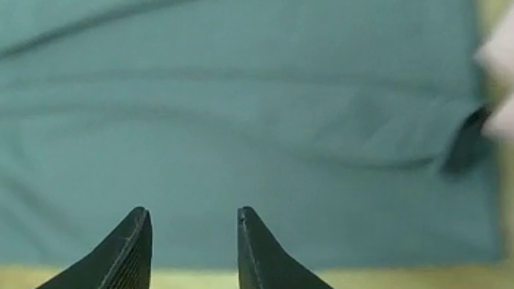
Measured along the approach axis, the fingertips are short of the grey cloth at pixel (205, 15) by 5.7 inches.
